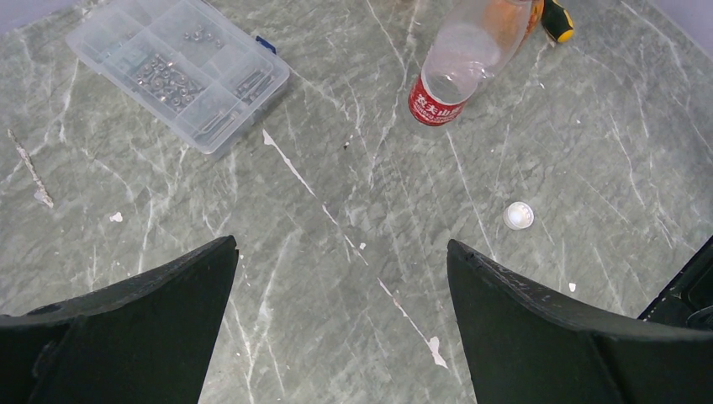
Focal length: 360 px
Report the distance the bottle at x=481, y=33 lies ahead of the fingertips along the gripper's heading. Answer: about 22.4 cm
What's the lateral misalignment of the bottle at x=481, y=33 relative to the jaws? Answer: right 11.0 cm
